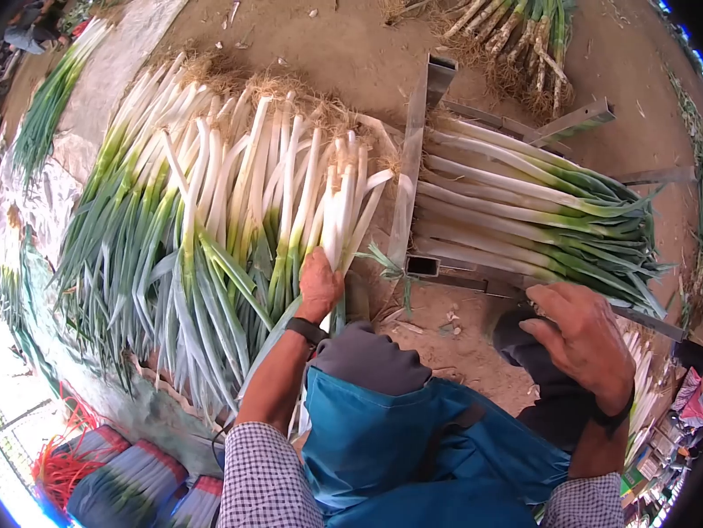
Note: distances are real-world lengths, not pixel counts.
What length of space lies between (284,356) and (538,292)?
351 mm

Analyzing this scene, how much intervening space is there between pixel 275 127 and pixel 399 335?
606mm

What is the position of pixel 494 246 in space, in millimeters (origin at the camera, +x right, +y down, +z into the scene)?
(256, -30, 436)

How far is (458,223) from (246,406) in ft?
1.427

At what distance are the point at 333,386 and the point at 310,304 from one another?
10.46 inches

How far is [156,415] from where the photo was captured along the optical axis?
0.712 metres

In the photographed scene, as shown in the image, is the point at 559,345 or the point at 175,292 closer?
the point at 559,345

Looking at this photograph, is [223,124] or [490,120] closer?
[490,120]

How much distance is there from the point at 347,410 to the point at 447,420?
0.789 feet

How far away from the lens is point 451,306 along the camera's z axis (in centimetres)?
66.7

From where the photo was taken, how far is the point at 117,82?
21.85 inches

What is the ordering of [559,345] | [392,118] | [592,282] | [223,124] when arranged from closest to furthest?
[559,345] < [592,282] < [223,124] < [392,118]

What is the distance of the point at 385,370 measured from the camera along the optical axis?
23.3 cm

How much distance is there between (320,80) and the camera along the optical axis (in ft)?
1.957

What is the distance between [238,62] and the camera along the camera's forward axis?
0.592 metres

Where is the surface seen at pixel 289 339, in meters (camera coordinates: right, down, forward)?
(-0.096, 0.119, 0.407)

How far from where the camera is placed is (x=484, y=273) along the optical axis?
64.1cm

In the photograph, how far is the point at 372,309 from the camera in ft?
2.204

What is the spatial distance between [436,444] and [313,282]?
1.130 feet

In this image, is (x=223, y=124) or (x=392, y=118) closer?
(x=223, y=124)

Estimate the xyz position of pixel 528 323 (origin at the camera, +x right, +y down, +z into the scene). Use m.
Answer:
(0.185, 0.062, 0.233)

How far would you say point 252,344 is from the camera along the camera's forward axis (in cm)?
64.7

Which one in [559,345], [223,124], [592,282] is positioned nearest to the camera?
[559,345]
